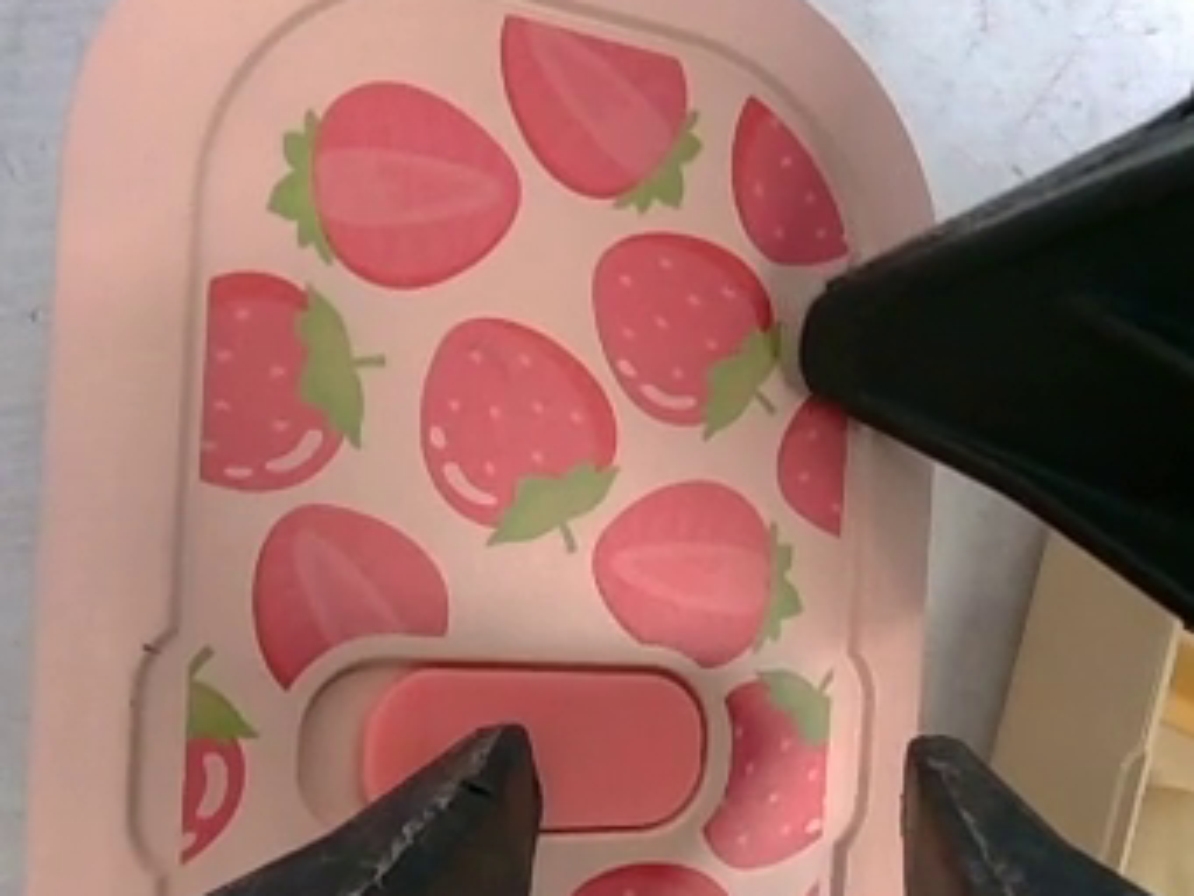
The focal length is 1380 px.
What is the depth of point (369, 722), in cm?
14.5
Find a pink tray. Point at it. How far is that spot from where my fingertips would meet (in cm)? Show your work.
Where the fingertips would meet: pixel (708, 766), depth: about 14.9 cm
Pink tray: pixel (470, 187), depth: about 14.7 cm
Ahead = object depth - fingertip depth = 14.7 - 14.9 = -0.2 cm
Right of the fingertips: about -2.5 cm
Down from the fingertips: about -6.2 cm
Straight-line distance = sqrt(ahead^2 + right^2 + down^2) = sqrt((-0.2)^2 + (-2.5)^2 + (-6.2)^2) = 6.7 cm
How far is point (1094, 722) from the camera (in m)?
0.217
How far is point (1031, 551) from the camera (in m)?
0.249
